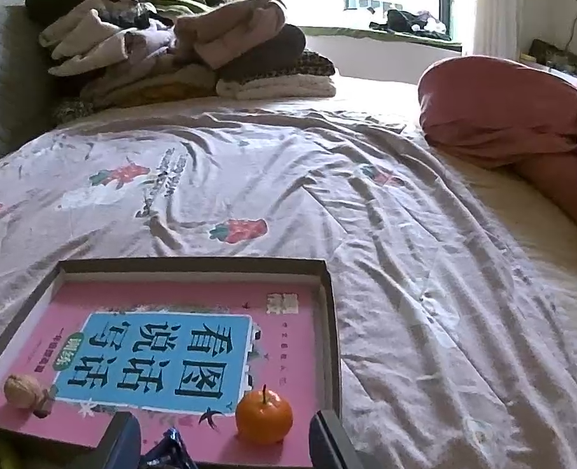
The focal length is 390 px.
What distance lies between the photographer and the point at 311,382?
0.950 ft

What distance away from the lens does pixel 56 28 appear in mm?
1113

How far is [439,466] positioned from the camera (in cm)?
22.6

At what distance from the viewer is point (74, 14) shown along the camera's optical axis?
1102 millimetres

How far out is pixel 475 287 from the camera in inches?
15.89

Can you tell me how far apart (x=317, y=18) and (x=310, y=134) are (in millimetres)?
2531

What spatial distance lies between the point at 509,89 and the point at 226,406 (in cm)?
80.4

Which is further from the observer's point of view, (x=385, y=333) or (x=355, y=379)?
(x=385, y=333)

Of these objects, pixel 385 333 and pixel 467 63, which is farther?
pixel 467 63

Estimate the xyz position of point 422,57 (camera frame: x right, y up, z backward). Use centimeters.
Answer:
(101.3, 134.6, -258.6)

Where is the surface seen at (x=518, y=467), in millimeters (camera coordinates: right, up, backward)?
(185, -160, -221)

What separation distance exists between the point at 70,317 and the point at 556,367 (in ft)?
1.60

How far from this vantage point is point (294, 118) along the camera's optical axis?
867 millimetres

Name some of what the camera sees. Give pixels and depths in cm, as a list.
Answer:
- walnut [23,388]: 23.8 cm
- shallow grey box [329,319]: 33.3 cm
- orange [264,415]: 22.9 cm

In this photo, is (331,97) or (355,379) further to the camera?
(331,97)

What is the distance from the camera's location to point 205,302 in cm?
37.4

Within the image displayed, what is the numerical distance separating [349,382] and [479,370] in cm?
12.2

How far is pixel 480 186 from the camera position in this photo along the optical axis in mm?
654
